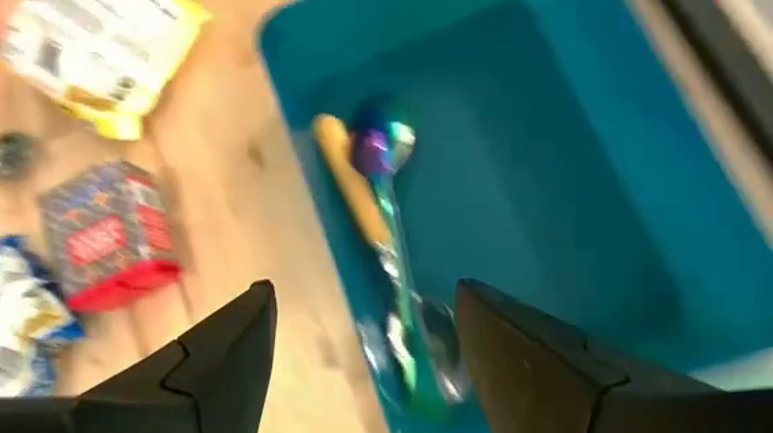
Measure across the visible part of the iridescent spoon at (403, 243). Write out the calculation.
Real size: about 19.4 cm
Edge pixels: (372, 102), (439, 406)
Size in pixels = sqrt((439 - 372)^2 + (406 - 102)^2) = 311 px
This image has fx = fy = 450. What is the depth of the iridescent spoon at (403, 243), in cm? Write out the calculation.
Distance = focal length * real size / size in pixels = 450 * 19.4 / 311 = 28.1 cm
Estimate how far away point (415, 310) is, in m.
0.263
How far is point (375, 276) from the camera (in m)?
0.281
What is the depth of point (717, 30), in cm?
25.9
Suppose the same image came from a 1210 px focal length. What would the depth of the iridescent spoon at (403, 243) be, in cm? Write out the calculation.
Distance = focal length * real size / size in pixels = 1210 * 19.4 / 311 = 75.5 cm
